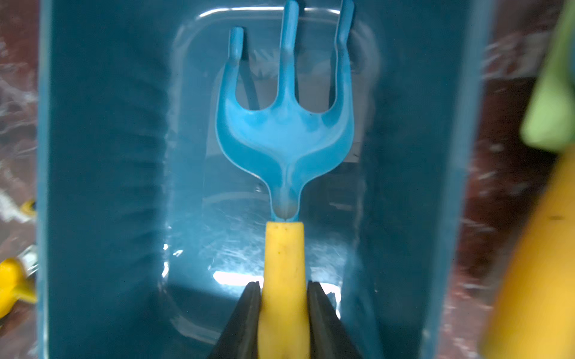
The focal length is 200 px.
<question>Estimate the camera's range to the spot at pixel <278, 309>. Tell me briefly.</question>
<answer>The range from the camera to the spot at pixel <278, 309> is 7.4cm.</answer>
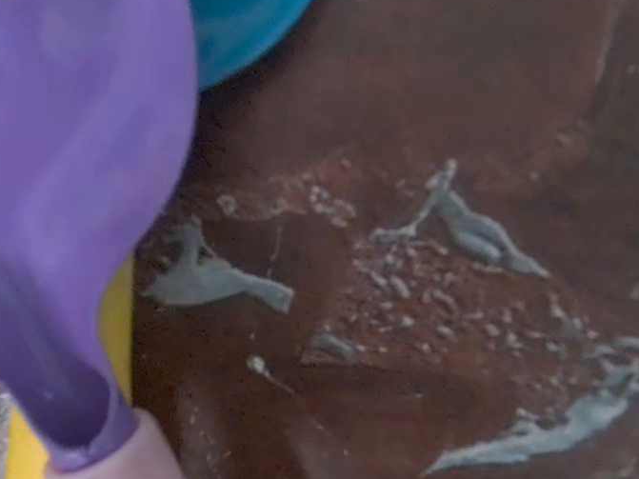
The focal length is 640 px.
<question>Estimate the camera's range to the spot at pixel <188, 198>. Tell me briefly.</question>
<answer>The range from the camera to the spot at pixel <188, 198> is 11.0cm.</answer>
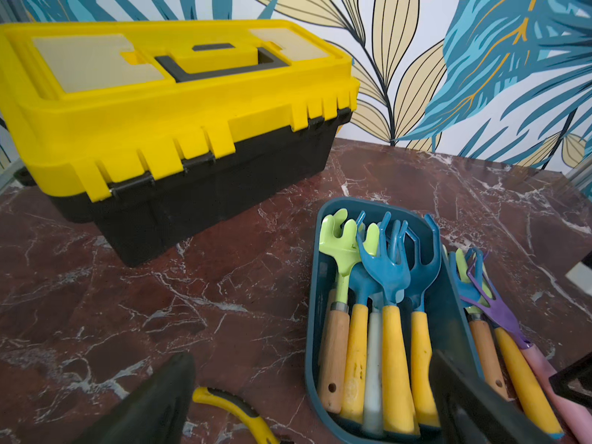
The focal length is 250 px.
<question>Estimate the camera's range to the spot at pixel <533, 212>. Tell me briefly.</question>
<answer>The range from the camera to the spot at pixel <533, 212> is 49.8cm.</answer>
